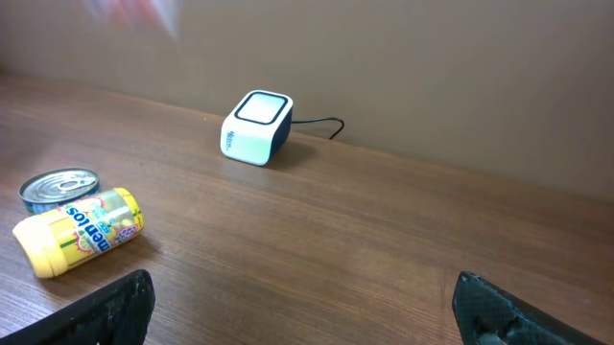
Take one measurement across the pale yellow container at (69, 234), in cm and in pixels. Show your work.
Real size ≈ 5.5 cm
Edge pixels: (68, 204), (94, 257)
Apparent size = √((94 - 68)² + (257 - 204)²) = 59 px
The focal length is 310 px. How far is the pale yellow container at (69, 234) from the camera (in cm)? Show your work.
Distance = focal length × real size / apparent size = 310 × 5.5 / 59 = 28.9 cm
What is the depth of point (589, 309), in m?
0.321
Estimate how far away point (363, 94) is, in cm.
58.3
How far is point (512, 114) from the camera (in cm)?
52.1
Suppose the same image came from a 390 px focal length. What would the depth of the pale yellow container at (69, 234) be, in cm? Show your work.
Distance = focal length × real size / apparent size = 390 × 5.5 / 59 = 36.4 cm
